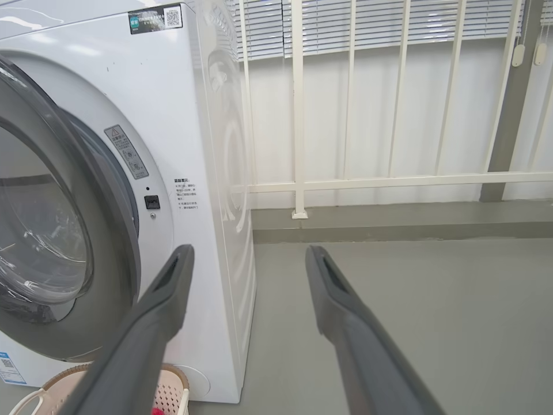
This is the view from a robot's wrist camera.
depth of point (312, 15)	1034 millimetres.
deeper object, the washing machine seen at (212, 116) vs point (103, 25)	The washing machine seen at (212, 116).
larger camera distance the latch socket seen at (151, 202) or point (444, 202)	Point (444, 202).
point (296, 213) distance from lens	1244 millimetres.
